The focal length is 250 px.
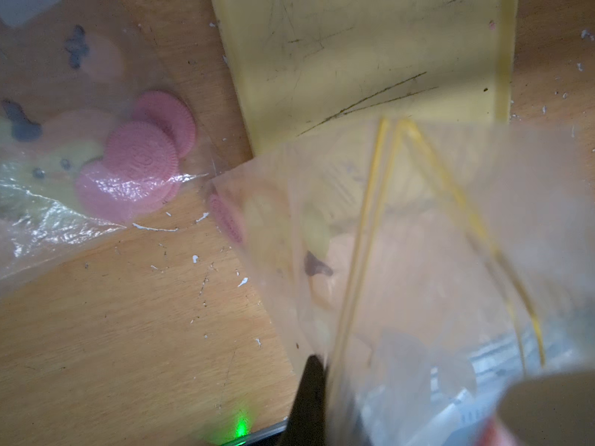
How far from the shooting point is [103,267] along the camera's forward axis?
8.59 inches

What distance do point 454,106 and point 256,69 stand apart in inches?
6.64

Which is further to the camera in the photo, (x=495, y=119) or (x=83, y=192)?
(x=495, y=119)

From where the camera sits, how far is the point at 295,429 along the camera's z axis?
6.0cm

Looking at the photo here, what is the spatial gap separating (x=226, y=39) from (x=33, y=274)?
22.3 cm

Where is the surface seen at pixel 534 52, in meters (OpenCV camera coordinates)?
(0.210, -0.143, 0.205)

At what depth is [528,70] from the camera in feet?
0.686

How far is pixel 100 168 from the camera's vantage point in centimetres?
18.6

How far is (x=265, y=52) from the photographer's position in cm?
18.1

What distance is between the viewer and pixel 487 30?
0.195 metres

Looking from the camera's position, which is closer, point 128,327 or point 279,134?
point 279,134

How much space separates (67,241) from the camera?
0.202 m

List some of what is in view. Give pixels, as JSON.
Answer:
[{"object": "clear resealable bag", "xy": [437, 231]}]

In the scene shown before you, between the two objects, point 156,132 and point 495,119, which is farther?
point 495,119

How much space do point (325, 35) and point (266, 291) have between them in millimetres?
200

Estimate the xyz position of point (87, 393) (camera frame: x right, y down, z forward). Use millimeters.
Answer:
(-196, 150, 251)

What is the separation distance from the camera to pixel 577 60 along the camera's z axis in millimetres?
212
